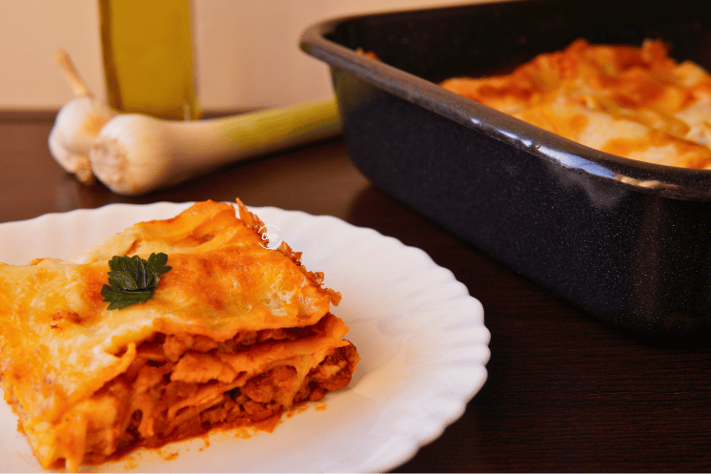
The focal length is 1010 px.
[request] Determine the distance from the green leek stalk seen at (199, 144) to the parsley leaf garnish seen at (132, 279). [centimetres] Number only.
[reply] 21.2
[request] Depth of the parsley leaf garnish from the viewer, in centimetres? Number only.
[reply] 40.1
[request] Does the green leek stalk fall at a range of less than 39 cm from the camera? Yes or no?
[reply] no
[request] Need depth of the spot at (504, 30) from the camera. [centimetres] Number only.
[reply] 64.8
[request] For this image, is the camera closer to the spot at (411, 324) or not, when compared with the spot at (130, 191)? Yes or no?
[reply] yes
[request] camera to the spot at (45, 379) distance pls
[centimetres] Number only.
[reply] 37.8
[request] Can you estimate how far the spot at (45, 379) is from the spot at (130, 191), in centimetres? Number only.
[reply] 21.5
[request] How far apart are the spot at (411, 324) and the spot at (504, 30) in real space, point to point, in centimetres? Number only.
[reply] 28.5
